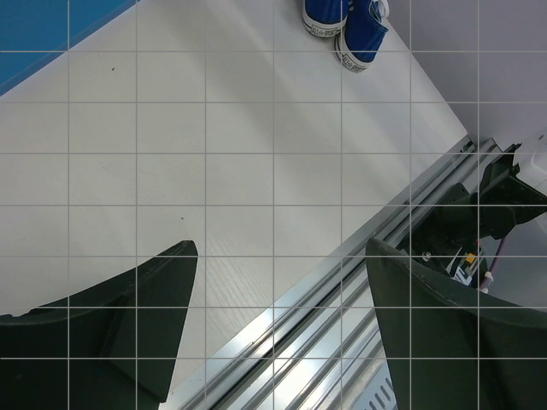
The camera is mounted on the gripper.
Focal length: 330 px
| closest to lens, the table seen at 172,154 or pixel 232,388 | Pixel 232,388 |
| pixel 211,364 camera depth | 28.9 centimetres |
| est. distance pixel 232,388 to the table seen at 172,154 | 23.0 centimetres |
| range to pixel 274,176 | 39.2 centimetres |
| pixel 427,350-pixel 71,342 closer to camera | Pixel 71,342 |
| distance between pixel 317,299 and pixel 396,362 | 26.0 centimetres |
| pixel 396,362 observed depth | 11.0 centimetres |
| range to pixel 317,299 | 36.5 centimetres |
